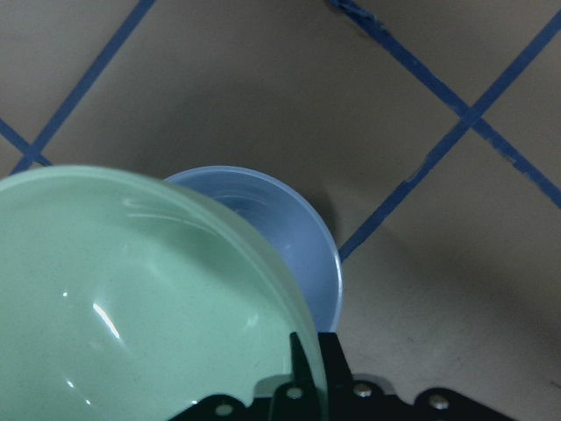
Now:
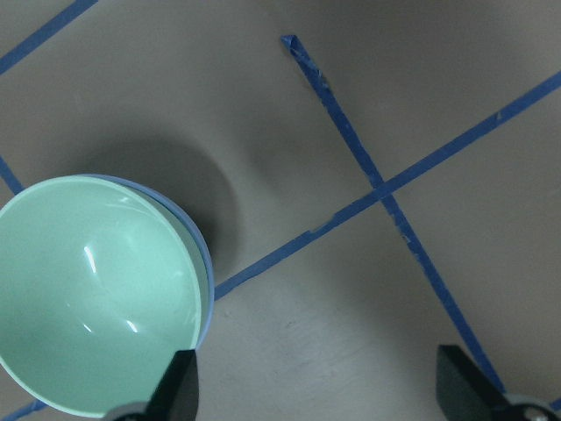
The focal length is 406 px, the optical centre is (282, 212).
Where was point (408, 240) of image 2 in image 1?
[513, 160]
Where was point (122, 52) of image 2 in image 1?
[175, 59]
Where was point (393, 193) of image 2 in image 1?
[482, 116]
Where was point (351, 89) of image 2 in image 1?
[409, 24]
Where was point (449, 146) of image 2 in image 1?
[527, 50]
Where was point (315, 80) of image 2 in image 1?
[370, 27]
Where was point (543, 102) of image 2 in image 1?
out of view
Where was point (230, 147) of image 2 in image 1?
[303, 120]
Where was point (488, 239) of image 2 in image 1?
out of view
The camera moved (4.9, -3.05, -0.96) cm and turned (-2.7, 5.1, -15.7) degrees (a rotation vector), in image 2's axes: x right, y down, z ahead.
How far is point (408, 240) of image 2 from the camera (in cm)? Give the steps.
Match in image 1: (513, 160)
Lens distortion: small
Without the rotation = (513, 160) rotated by (2.7, -5.1, 15.7) degrees = (476, 201)
Disparity in x = 476 - 408 = 68 px
Pixels from centre = 476 - 282 = 194 px
Depth = (focal length * move right - pixels from centre * move ahead) / disparity = (406 * 4.9 - 194 * (-0.96)) / 68 = (1989.4 - (-186.24)) / 68 = 2175.64 / 68 = 32.0 cm
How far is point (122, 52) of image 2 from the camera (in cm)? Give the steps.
Match in image 1: (175, 59)
Lens distortion: small
Without the rotation = (175, 59) rotated by (2.7, -5.1, 15.7) degrees = (184, 3)
Disparity in x = 184 - 122 = 62 px
Pixels from centre = 184 - 282 = -98 px
Depth = (focal length * move right - pixels from centre * move ahead) / disparity = (406 * 4.9 - (-98) * (-0.96)) / 62 = (1989.4 - 94.08) / 62 = 1895.32 / 62 = 30.6 cm
